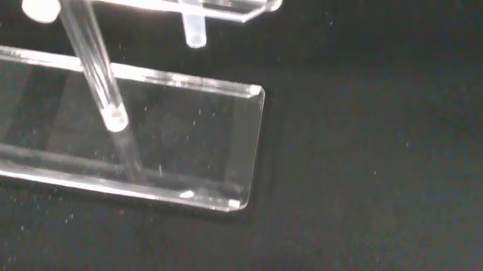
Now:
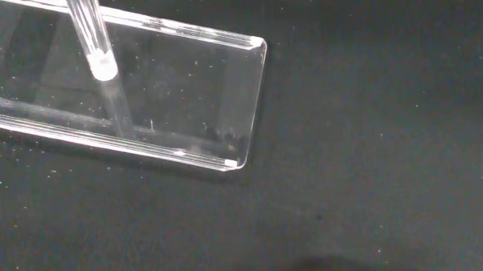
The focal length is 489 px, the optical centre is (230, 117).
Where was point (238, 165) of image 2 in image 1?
[241, 205]
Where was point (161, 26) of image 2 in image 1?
[167, 80]
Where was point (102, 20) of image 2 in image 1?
[113, 77]
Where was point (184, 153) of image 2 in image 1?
[191, 195]
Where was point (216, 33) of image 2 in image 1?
[218, 83]
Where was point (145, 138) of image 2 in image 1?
[154, 182]
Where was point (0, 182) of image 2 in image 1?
[22, 227]
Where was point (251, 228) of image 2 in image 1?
[255, 265]
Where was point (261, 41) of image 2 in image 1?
[259, 89]
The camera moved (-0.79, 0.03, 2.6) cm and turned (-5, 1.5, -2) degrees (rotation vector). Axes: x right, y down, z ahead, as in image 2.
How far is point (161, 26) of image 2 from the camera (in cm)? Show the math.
Same point in image 1: (167, 80)
Lens distortion: small
Without the rotation = (167, 80) rotated by (5, -1.5, 2) degrees = (155, 34)
Parallax in y = 34 - 26 = 8 px, too small to triangulate
Estimated depth ≈ 33.8 cm
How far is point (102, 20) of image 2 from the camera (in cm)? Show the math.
Same point in image 1: (113, 77)
Lens distortion: small
Without the rotation = (113, 77) rotated by (5, -1.5, 2) degrees = (100, 29)
Parallax in y = 29 - 20 = 9 px, too small to triangulate
Estimated depth ≈ 27.2 cm
